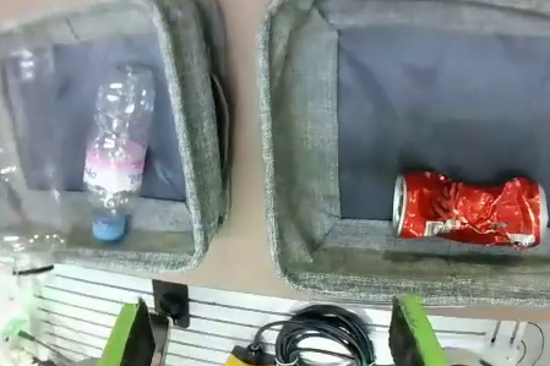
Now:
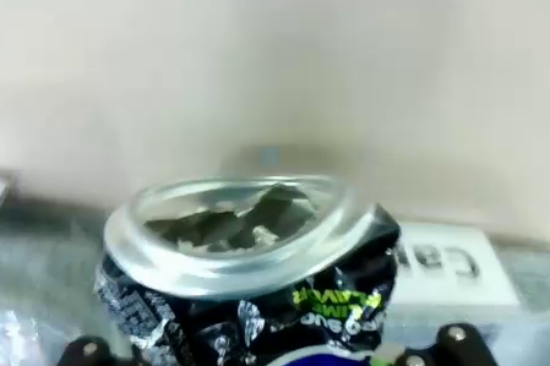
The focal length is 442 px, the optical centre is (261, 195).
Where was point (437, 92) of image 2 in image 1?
out of view
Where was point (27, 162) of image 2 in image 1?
out of view
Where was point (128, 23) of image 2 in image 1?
out of view
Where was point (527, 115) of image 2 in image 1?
out of view
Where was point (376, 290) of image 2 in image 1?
moved
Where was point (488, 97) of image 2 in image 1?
out of view
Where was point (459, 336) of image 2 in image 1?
on the gripper
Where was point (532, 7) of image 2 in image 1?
out of view
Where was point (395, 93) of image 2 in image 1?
out of view
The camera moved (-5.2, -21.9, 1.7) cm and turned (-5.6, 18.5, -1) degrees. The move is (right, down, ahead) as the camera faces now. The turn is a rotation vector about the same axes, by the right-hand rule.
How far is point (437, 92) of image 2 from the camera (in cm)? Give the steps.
Match in image 1: out of view, so can't triangulate
Depth ≈ 24.5 cm
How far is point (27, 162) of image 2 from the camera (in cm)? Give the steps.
Match in image 1: out of view, so can't triangulate
Depth ≈ 26.1 cm
